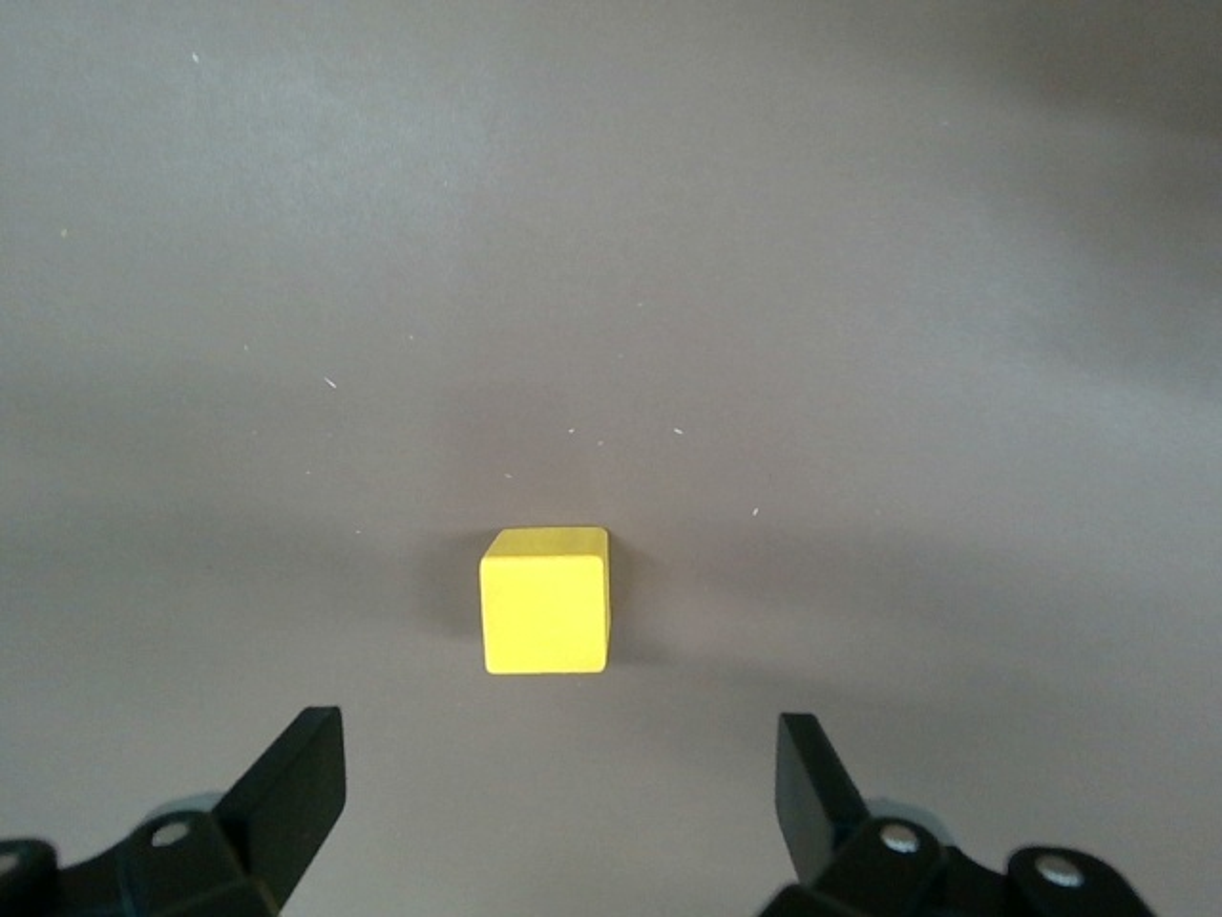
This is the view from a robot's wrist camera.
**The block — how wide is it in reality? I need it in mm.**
49

